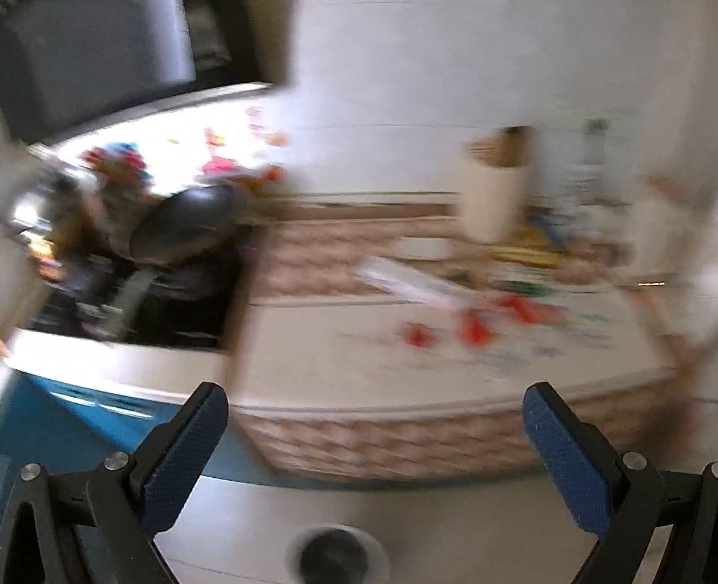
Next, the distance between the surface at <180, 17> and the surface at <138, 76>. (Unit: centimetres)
13.2
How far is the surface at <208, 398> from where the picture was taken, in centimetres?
10.5
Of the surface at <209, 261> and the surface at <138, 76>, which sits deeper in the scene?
surface at <209, 261>
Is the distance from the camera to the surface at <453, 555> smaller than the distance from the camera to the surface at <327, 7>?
No
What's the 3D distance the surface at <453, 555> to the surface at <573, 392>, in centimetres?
79.0
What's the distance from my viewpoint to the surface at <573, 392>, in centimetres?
50.7
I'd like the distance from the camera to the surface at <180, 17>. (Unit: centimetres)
41.6
